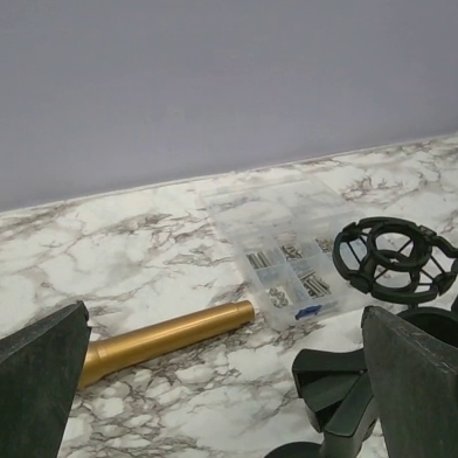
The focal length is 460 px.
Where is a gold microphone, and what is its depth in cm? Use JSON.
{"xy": [112, 354], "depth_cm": 46.1}
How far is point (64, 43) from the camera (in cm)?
54.2
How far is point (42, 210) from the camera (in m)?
0.658
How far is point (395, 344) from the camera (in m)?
0.118
